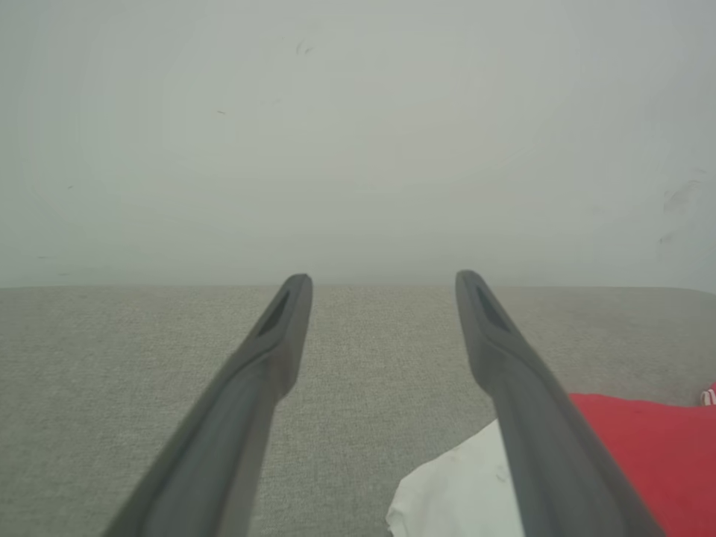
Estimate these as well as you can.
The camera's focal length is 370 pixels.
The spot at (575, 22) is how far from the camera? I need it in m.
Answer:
roughly 0.490 meters
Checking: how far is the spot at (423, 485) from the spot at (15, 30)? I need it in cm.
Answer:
roughly 64.5 centimeters
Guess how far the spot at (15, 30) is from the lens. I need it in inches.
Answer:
roughly 17.3 inches
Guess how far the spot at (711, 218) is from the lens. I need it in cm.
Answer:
roughly 68.2 centimeters
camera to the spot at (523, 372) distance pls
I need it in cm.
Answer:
roughly 6.8 centimeters
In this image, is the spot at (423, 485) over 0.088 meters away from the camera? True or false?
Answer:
true
